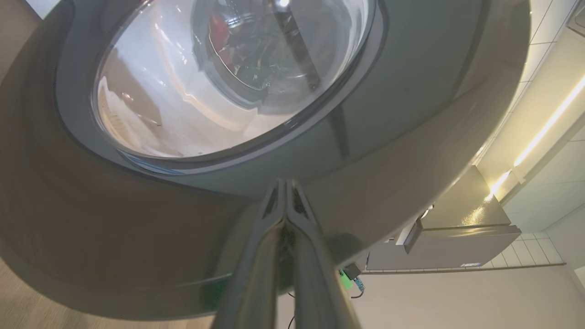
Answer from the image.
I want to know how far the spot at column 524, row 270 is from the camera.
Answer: 1.29 m
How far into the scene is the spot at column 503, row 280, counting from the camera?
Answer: 1.28 m
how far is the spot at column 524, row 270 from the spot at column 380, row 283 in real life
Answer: 0.88 m
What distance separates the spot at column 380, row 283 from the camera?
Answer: 1.40 m
